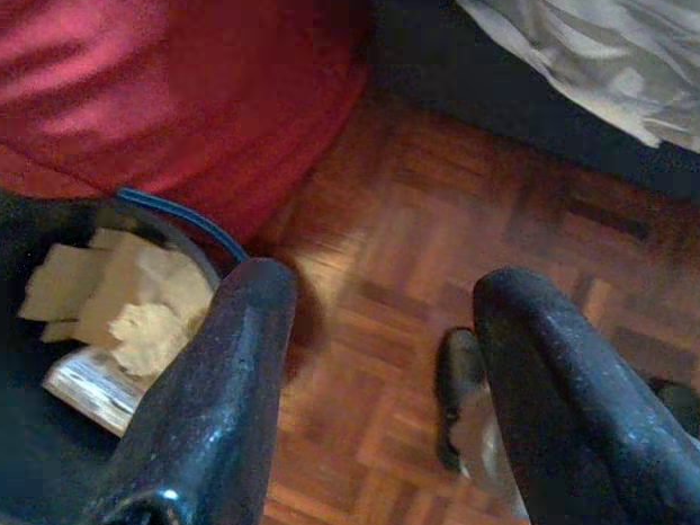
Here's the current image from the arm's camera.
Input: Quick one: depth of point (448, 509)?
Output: 64.0 cm
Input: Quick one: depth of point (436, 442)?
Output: 64.5 cm
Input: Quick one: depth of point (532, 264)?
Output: 64.5 cm
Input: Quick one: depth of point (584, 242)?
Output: 64.6 cm
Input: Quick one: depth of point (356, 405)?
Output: 65.2 cm
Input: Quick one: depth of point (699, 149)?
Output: 46.0 cm
